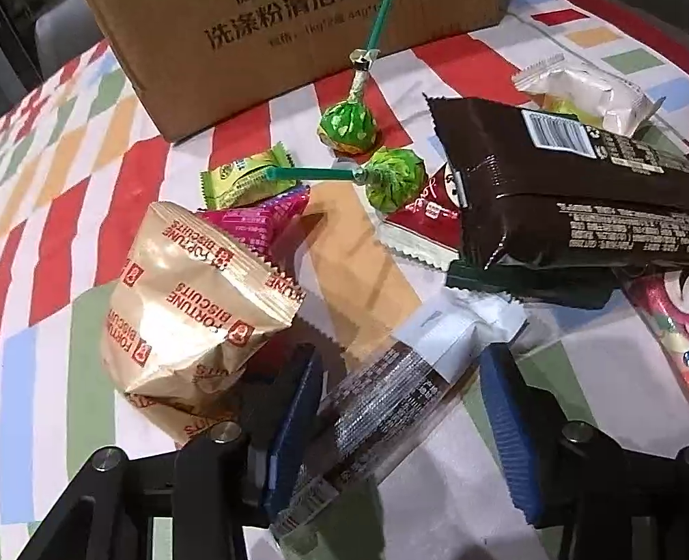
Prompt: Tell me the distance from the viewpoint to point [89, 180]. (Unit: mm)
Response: About 259 mm.

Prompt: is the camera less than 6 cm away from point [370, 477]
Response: No.

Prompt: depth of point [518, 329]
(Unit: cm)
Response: Depth: 11.9 cm.

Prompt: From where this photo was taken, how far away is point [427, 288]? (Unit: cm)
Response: The depth is 14.5 cm.

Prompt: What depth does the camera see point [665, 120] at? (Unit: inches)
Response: Roughly 6.1 in from the viewpoint.

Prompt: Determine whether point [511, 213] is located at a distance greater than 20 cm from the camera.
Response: No.

